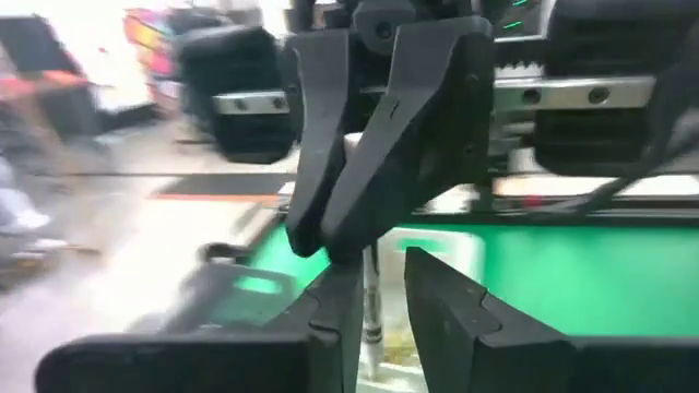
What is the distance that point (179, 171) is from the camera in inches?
138.95

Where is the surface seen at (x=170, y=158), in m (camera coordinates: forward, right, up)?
(3.923, -2.025, 0.457)

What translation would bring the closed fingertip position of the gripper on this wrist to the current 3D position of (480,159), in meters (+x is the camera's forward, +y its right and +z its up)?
(0.016, 0.035, 0.033)

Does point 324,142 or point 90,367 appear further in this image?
point 324,142

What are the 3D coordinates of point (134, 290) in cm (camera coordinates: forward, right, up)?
(190.4, -118.2, -49.5)

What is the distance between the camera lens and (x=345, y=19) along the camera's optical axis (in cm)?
14.2

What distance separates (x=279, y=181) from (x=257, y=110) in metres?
2.93

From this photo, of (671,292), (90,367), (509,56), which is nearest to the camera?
(90,367)

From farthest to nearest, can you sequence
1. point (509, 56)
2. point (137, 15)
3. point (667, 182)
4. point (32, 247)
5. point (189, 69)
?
point (137, 15)
point (32, 247)
point (667, 182)
point (189, 69)
point (509, 56)

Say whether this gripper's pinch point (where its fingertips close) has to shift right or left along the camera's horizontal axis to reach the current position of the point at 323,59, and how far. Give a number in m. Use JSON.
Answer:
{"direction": "left", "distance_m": 0.020}

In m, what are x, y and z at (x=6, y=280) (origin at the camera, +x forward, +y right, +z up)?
(2.121, -2.096, -0.485)

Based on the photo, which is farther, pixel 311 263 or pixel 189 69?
pixel 311 263

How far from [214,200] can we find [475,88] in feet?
9.71

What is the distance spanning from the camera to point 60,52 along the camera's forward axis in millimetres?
4108

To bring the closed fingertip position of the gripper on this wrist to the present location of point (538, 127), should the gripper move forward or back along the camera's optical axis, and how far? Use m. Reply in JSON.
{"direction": "forward", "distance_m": 0.028}

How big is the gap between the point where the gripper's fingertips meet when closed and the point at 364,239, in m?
0.03

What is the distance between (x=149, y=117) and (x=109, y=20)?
1.32 m

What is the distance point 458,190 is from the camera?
628mm

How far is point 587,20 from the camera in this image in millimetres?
111

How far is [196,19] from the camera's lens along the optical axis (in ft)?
11.90

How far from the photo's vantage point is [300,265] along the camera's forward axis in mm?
528

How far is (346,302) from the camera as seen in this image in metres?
0.07

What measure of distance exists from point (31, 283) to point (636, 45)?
2862mm

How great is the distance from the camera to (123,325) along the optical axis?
166.5 cm

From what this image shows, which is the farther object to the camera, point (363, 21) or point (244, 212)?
point (244, 212)

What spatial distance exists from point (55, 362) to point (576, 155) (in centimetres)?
15.4

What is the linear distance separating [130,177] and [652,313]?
4.08 meters
